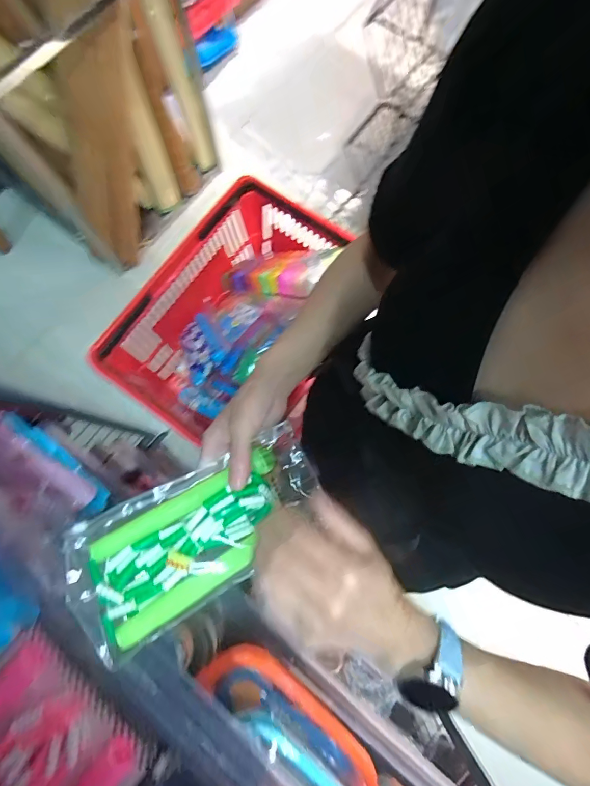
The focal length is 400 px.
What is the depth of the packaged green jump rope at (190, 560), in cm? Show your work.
Opposite edges: (67, 604), (316, 479)
Physical size ~ 25.8 cm
Size in the image = sqrt((316 - 67)**2 + (604 - 479)**2) = 279 px
Depth = focal length * physical size / size in the image = 400 * 25.8 / 279 = 37.0 cm
